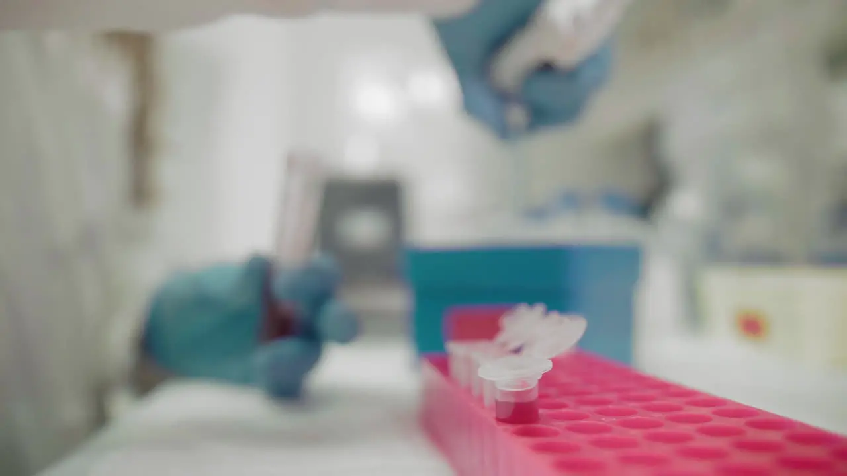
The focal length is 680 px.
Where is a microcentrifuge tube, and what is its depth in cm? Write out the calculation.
Position in the image: (516, 386)
Edge pixels: (515, 424), (516, 355)
Size in the image = √((516 - 515)² + (424 - 355)²) = 69 px
True size ≈ 2.2 cm
Distance = focal length × true size / size in the image = 680 × 2.2 / 69 = 21.7 cm
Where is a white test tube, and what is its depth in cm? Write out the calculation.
Position in the image: (300, 208)
Edge pixels: (291, 267), (308, 154)
Size in the image = √((308 - 291)² + (267 - 154)²) = 114 px
True size ≈ 5.9 cm
Distance = focal length × true size / size in the image = 680 × 5.9 / 114 = 35.2 cm
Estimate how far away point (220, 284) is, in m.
0.368
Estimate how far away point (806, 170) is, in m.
0.427
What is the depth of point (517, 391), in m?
0.213
